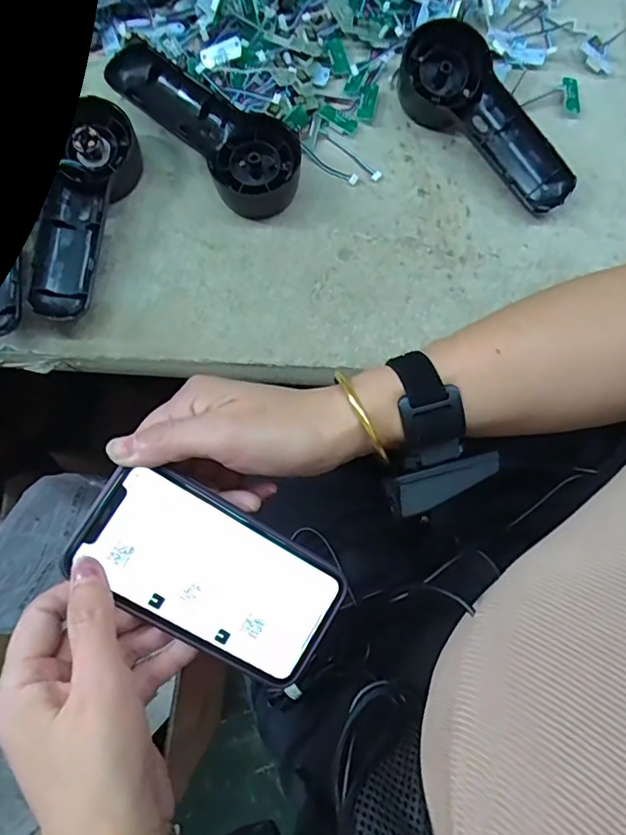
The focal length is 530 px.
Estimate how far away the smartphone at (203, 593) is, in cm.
30.3
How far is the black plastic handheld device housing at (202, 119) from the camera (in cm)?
37.2
